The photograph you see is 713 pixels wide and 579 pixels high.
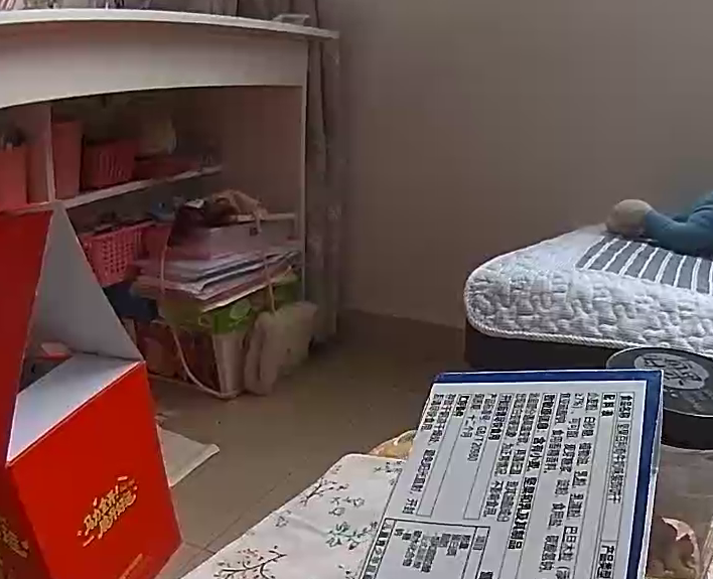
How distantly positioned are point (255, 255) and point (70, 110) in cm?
48.9

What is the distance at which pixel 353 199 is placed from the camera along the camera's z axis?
1430 millimetres

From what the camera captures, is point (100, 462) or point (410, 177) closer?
point (100, 462)

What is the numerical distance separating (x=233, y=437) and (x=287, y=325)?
0.273 m

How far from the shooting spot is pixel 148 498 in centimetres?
74.9

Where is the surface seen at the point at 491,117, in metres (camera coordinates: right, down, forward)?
(0.258, -0.360, 1.223)

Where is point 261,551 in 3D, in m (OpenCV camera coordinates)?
(-0.076, 0.188, 0.429)

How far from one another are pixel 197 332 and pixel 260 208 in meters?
0.275

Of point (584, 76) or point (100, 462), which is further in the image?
point (584, 76)

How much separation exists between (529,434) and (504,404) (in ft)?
0.038

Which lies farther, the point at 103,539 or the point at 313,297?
the point at 313,297

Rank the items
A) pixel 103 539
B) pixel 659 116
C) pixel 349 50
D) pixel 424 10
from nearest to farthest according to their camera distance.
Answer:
pixel 103 539
pixel 659 116
pixel 424 10
pixel 349 50

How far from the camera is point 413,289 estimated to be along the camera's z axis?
1.404 meters

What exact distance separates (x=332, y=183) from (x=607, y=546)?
1335mm

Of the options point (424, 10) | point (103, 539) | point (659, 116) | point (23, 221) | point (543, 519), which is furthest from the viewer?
point (424, 10)

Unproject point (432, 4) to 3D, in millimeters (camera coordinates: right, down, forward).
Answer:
(129, -618, 1229)

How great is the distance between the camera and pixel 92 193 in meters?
1.133

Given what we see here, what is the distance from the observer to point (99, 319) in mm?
710

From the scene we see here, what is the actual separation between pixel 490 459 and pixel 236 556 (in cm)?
36.3

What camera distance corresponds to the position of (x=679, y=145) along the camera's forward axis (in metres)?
1.045

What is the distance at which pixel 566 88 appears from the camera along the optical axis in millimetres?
1132

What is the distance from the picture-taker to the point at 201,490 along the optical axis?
952mm

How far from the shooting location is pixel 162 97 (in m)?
1.257
